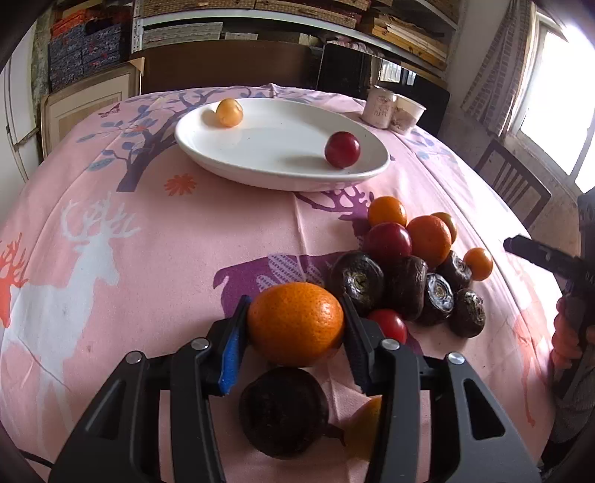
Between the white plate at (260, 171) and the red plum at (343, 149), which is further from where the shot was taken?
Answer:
The more distant is the red plum.
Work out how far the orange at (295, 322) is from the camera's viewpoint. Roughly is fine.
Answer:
Close to 87 millimetres.
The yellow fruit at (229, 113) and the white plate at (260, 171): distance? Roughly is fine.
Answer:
Around 165 millimetres, point to point.
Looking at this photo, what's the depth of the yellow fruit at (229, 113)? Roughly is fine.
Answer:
The camera is 256 millimetres from the yellow fruit at (229, 113).
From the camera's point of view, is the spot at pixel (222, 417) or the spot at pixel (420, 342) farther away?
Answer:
The spot at pixel (420, 342), by depth.
